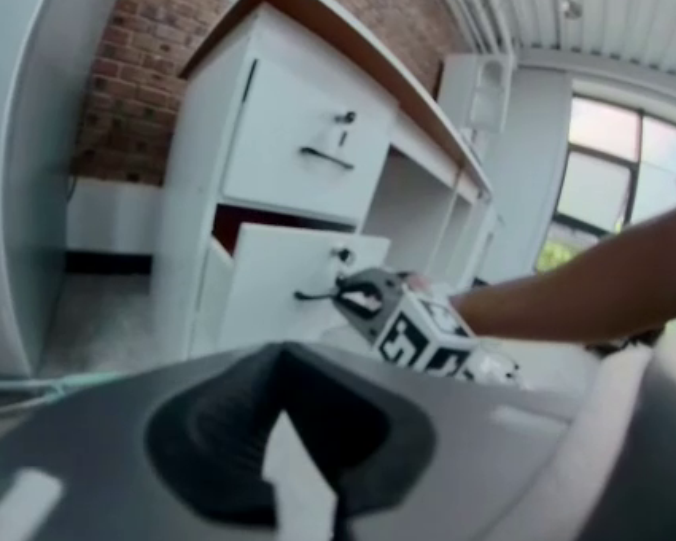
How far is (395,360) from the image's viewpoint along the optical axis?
23.0 cm

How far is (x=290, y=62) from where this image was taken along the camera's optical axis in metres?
0.230

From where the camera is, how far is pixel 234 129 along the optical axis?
0.231 meters

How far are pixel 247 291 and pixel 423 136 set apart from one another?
57.1 centimetres

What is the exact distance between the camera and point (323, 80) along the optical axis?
0.275m

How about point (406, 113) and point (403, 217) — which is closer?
point (406, 113)

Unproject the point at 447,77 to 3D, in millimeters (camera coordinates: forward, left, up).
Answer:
(1542, -978, 1481)

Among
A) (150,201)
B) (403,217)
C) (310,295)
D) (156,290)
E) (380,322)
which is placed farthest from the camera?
(403,217)

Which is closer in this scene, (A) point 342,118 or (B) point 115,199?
(A) point 342,118

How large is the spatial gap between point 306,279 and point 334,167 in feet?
0.601

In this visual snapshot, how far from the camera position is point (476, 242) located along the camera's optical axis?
1.604 meters

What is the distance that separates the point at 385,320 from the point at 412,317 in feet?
0.221

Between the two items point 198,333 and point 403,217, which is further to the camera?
point 403,217

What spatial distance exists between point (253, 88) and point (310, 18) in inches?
4.94

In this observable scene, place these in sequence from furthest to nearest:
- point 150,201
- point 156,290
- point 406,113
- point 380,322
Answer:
point 150,201 > point 156,290 > point 406,113 > point 380,322

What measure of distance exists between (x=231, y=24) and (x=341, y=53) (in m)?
0.176

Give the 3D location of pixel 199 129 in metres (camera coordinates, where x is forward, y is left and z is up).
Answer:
(0.295, 0.214, 0.222)

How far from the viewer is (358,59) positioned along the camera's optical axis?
0.943ft

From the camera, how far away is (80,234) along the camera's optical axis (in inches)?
20.00

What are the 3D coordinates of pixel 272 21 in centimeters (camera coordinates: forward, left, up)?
(18.8, 6.2, 30.0)

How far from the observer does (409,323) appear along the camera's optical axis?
227 mm

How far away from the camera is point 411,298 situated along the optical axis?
236 mm

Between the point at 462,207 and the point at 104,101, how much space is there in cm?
147.0
